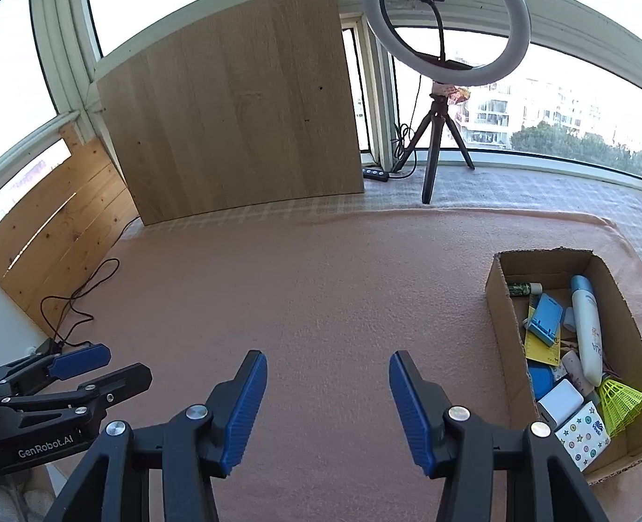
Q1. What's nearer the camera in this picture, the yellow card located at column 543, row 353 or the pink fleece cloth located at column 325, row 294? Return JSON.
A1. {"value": "yellow card"}

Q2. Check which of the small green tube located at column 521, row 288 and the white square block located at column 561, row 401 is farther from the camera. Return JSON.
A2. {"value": "small green tube"}

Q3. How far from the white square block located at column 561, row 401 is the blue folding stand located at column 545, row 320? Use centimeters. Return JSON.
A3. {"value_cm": 10}

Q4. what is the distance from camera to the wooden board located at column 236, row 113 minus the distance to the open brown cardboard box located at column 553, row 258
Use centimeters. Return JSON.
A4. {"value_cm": 20}

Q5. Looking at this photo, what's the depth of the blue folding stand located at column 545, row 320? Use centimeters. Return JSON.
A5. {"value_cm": 24}

